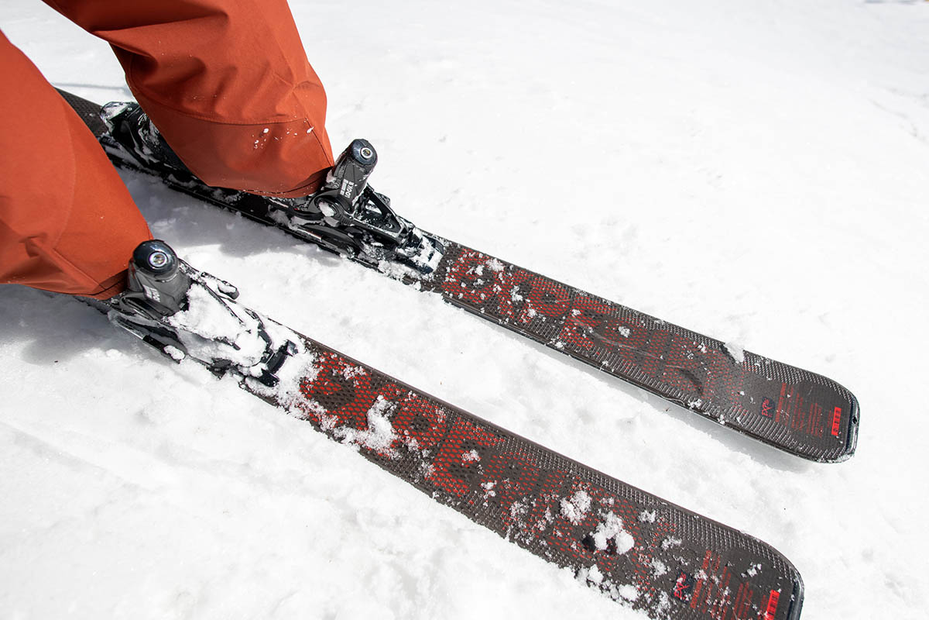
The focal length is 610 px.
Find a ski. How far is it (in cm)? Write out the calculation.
Pixel: (552, 314)
Edge pixels: (61, 91), (853, 437)
Size in the image = √((853 - 61)² + (437 - 91)²) = 864 px
Real size ≈ 116.8 cm
Depth = focal length × real size / size in the image = 610 × 116.8 / 864 = 82.5 cm
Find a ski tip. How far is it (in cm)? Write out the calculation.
Pixel: (851, 430)
Edge pixels: (845, 460), (854, 395)
Size in the image = √((854 - 845)² + (460 - 395)²) = 66 px
Real size ≈ 8.2 cm
Depth = focal length × real size / size in the image = 610 × 8.2 / 66 = 75.8 cm
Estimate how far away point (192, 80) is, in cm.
61.7
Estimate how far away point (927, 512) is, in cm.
74.7
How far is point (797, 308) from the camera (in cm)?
92.0
